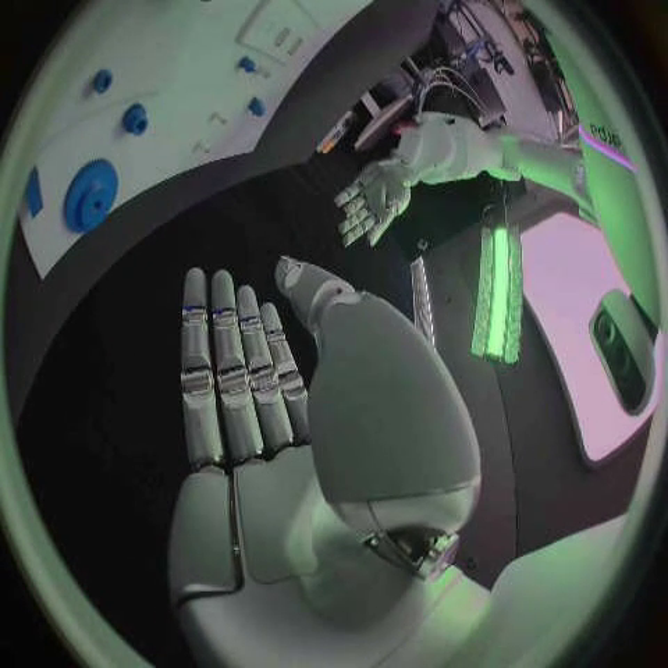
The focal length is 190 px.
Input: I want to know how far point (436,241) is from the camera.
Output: 2.27 metres
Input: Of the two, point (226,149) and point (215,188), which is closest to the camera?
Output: Point (226,149)
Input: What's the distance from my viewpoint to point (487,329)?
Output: 0.39 metres
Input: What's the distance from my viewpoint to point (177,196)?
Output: 0.22 metres
